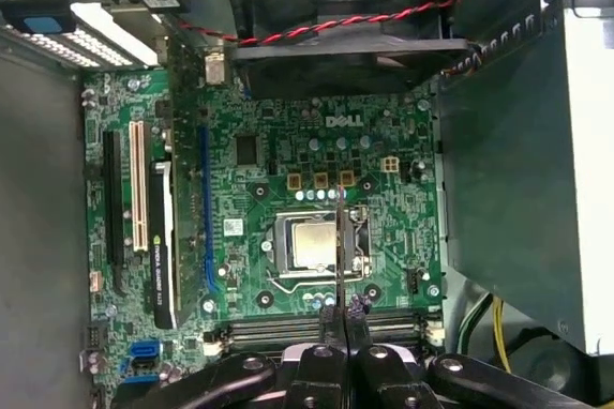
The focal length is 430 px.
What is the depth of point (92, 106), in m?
0.29
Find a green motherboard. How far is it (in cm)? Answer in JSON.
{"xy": [218, 188], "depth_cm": 29.5}
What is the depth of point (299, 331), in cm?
29.1
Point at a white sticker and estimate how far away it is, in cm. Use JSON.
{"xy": [161, 1], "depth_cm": 15.1}
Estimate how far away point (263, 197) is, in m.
0.30
